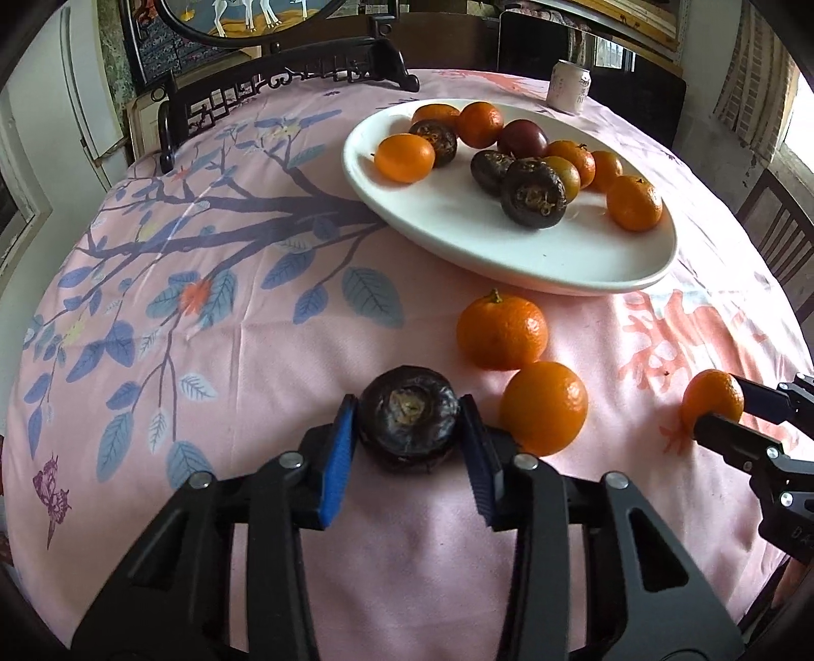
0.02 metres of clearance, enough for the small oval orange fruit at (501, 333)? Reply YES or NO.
NO

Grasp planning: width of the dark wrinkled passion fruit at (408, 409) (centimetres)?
Looks like 3.4 centimetres.

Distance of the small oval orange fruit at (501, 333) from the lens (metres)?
Around 0.115 metres.

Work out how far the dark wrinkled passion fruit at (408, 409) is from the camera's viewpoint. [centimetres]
It's 10.7 centimetres away.

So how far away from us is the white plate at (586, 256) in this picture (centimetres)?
I'd say 16.9 centimetres.

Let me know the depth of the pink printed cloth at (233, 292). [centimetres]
Approximately 15.8 centimetres.

